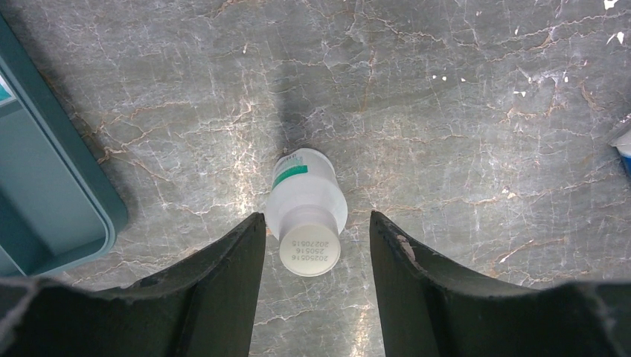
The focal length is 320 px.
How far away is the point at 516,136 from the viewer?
23.9 cm

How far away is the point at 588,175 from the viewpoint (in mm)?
253

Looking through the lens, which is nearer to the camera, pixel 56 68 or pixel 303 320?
pixel 56 68

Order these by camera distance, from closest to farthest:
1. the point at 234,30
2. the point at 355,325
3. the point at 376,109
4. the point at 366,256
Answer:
the point at 234,30 → the point at 376,109 → the point at 366,256 → the point at 355,325

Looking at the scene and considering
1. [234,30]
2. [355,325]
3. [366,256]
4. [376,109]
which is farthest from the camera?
[355,325]

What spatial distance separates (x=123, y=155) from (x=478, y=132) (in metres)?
0.256

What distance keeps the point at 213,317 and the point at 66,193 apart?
8.70 inches

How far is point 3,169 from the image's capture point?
222 mm

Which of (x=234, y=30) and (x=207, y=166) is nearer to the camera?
(x=234, y=30)

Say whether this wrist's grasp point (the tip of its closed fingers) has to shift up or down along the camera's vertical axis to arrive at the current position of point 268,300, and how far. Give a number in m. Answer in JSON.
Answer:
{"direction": "down", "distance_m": 0.085}

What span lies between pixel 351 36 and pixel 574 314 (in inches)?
8.17

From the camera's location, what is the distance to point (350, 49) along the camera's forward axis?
0.213m

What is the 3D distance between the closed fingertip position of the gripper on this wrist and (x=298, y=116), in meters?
0.099

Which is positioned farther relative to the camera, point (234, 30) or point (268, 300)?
point (268, 300)

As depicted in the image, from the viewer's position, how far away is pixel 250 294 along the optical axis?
113mm

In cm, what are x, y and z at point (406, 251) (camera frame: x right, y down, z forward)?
(2.6, 2.1, 9.5)

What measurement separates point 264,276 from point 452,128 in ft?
0.613

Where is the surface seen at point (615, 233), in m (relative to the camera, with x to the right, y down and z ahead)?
(0.252, 0.046, 0.273)

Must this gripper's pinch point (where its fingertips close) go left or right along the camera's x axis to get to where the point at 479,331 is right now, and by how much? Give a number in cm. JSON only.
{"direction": "right", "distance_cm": 2.8}

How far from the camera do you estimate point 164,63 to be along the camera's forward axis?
20.9 cm

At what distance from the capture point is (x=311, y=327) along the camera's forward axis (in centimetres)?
28.4

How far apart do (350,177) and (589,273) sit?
0.783 ft

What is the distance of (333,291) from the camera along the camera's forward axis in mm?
273

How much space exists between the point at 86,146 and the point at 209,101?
0.091m

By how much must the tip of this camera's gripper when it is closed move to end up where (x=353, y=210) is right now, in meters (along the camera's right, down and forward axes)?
(0.027, 0.006, 0.101)

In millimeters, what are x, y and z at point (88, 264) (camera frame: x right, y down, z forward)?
(-184, 67, 252)

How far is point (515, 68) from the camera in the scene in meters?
0.223
